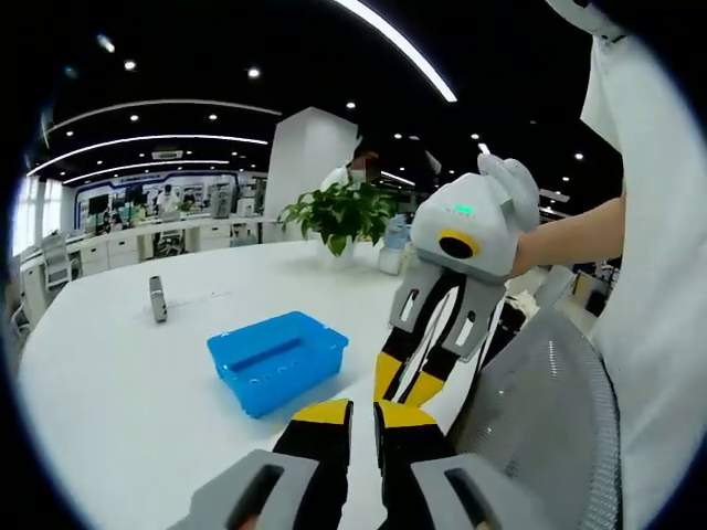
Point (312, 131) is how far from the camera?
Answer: roughly 2.473 m
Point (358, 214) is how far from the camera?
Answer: roughly 0.735 m
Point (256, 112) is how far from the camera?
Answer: roughly 2.545 m
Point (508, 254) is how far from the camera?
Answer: roughly 0.125 m
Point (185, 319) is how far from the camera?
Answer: roughly 0.365 m
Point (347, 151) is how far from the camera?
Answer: roughly 2.924 m
